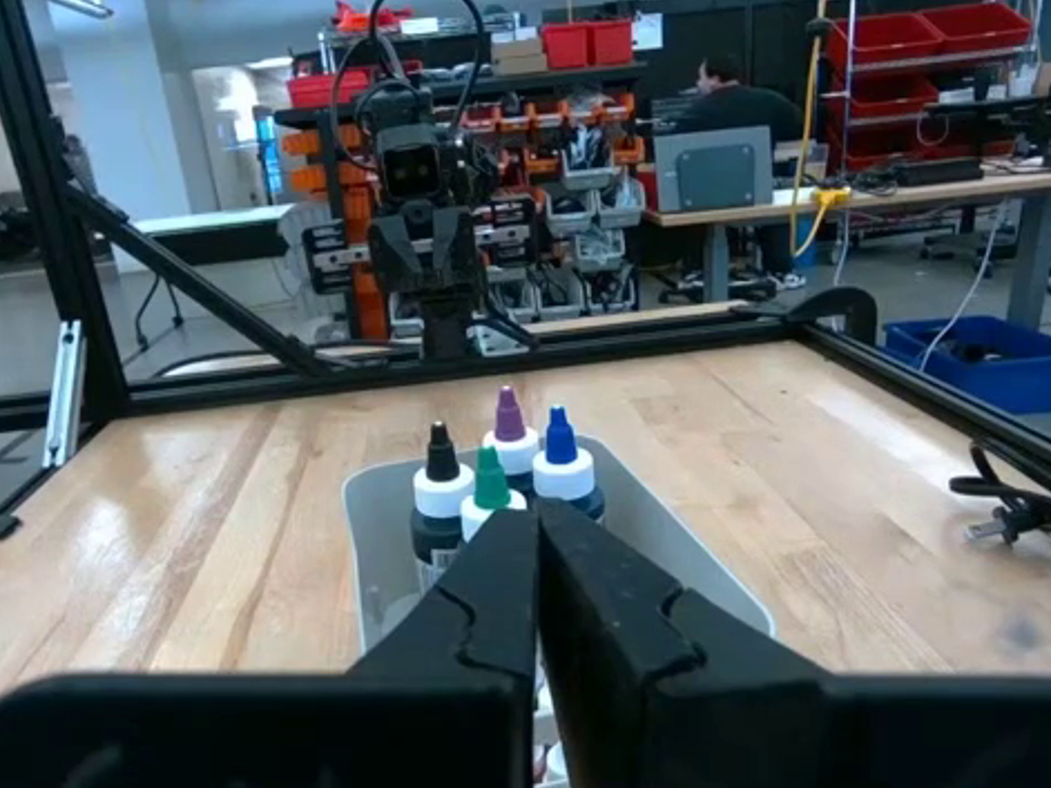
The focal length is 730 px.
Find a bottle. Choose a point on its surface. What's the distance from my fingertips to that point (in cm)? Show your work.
Where the fingertips would meet: at (532, 524), depth ≈ 10.9 cm
Bottle: at (565, 463), depth ≈ 32.3 cm
Ahead = object depth − fingertip depth = 32.3 − 10.9 = 21.4 cm
Right of the fingertips ≈ 3.5 cm
Down from the fingertips ≈ 0.9 cm
Distance = √(ahead² + right² + down²) = √(21.4² + 3.5² + 0.9²) = 21.7 cm
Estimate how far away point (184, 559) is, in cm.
47.0
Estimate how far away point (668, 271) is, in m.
2.558
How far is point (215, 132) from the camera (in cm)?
455.5
